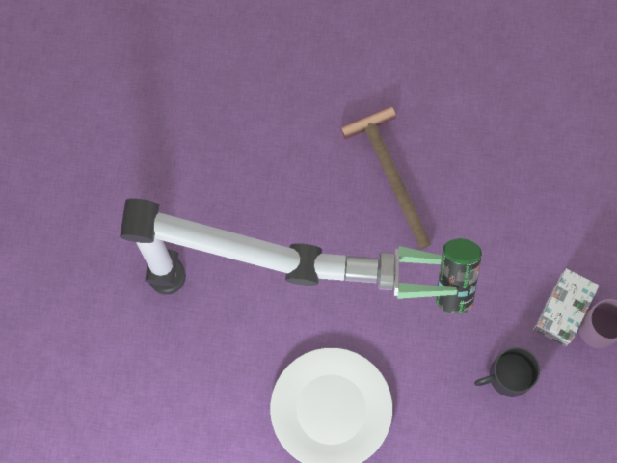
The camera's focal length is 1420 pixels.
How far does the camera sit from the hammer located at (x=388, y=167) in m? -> 2.79
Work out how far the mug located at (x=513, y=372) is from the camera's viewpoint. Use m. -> 2.72
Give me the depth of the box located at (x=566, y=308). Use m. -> 2.67
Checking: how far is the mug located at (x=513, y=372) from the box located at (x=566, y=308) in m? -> 0.16
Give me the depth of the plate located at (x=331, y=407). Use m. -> 2.71
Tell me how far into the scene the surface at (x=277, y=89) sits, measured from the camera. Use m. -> 2.85
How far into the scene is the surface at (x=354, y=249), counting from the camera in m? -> 2.78
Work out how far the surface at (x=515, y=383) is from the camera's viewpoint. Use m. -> 2.72
